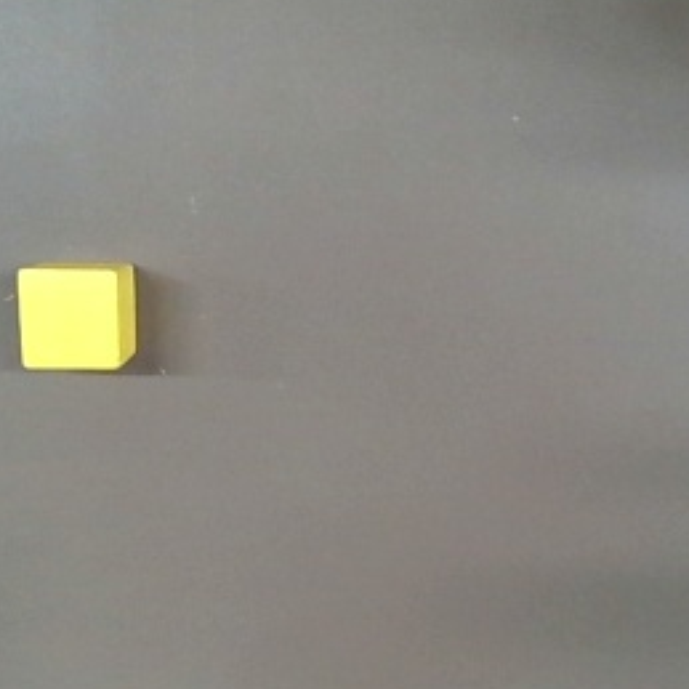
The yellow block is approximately 5.6 cm in width.
